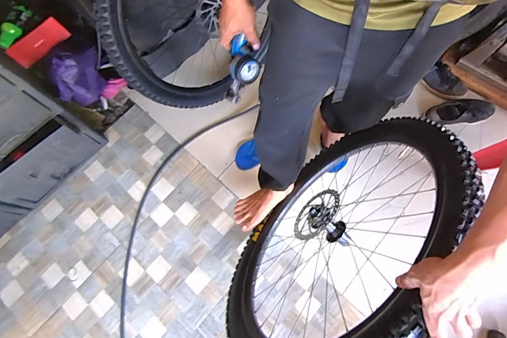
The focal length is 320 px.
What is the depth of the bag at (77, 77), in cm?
115.5
